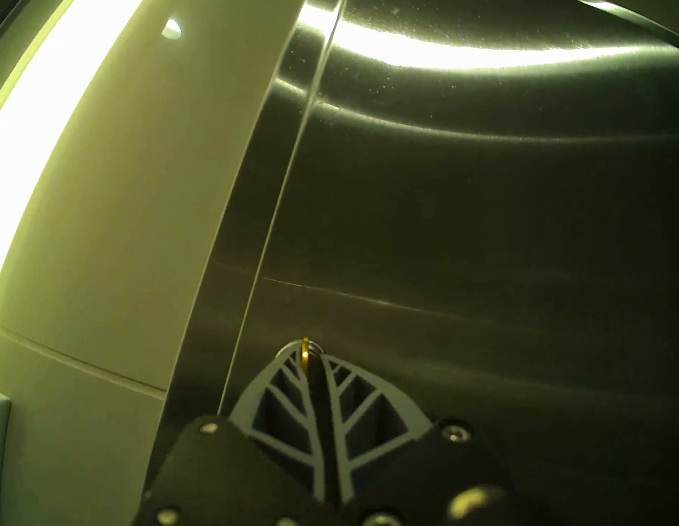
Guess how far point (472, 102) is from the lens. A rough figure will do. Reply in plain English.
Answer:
I'd estimate 168 millimetres.
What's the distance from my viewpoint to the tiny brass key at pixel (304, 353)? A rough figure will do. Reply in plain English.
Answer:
Roughly 129 millimetres from the viewpoint.
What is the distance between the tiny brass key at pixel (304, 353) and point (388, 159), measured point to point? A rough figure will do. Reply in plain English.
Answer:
The distance is about 96 millimetres.
